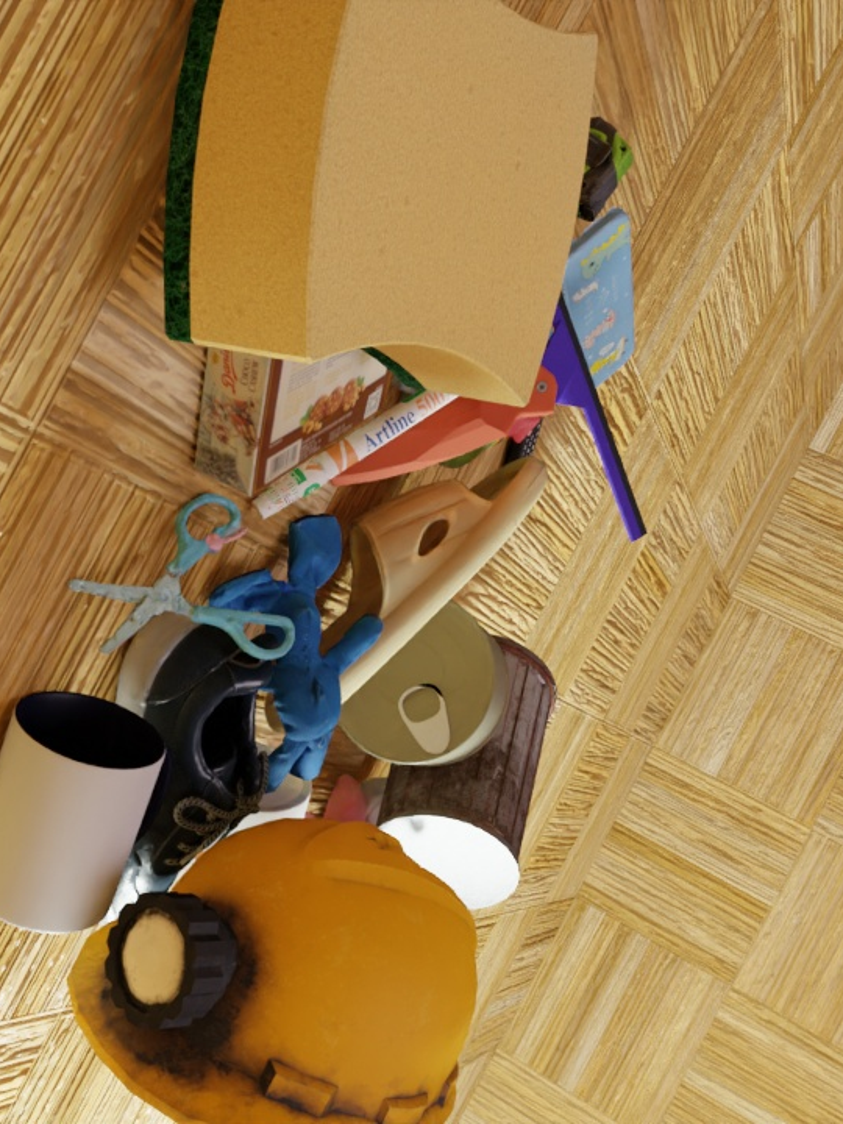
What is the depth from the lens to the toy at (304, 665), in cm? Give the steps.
Edge pixels: (331, 516), (269, 791)
Actual span parallel to the image plane ≈ 17.6 cm
Span in pixels = sqrt((331 - 269)^2 + (791 - 516)^2) = 282 px
Focal length ≈ 1430 px
Depth = focal length * actual span / span in pixels = 1430 * 17.6 / 282 = 89.2 cm
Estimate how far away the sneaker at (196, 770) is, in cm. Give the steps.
Edge pixels: (180, 615), (157, 891)
Actual span parallel to the image plane ≈ 16.3 cm
Span in pixels = sqrt((180 - 157)^2 + (891 - 615)^2) = 277 px
Depth = focal length * actual span / span in pixels = 1430 * 16.3 / 277 = 84.1 cm
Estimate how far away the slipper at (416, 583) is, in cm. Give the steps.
Edge pixels: (547, 476), (339, 686)
Actual span parallel to the image plane ≈ 20.3 cm
Span in pixels = sqrt((547 - 339)^2 + (686 - 476)^2) = 296 px
Depth = focal length * actual span / span in pixels = 1430 * 20.3 / 296 = 98.1 cm
